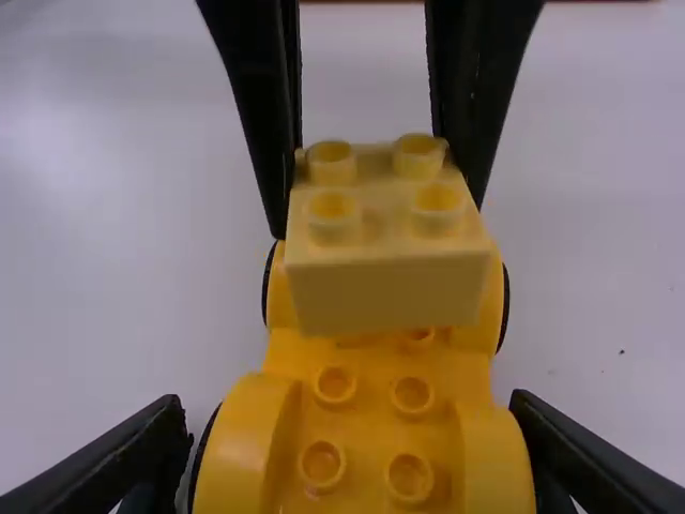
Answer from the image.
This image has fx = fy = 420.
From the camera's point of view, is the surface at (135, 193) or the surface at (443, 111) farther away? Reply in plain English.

the surface at (135, 193)

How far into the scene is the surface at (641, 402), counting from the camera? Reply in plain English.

I'd estimate 0.108 metres.

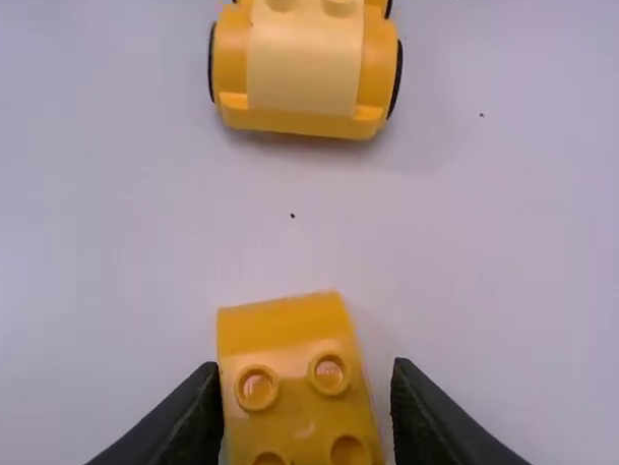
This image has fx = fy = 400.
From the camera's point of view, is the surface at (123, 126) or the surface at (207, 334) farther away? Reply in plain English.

the surface at (123, 126)

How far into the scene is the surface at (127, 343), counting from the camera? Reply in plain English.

I'd estimate 0.106 metres.

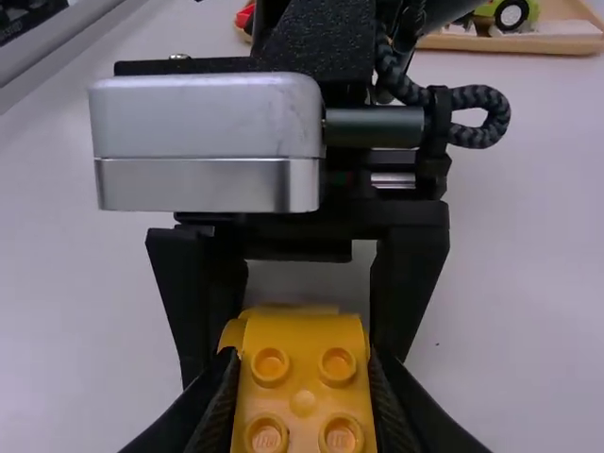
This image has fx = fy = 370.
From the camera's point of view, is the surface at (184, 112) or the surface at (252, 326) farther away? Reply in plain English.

the surface at (252, 326)

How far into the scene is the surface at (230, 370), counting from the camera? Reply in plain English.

I'd estimate 0.083 metres.

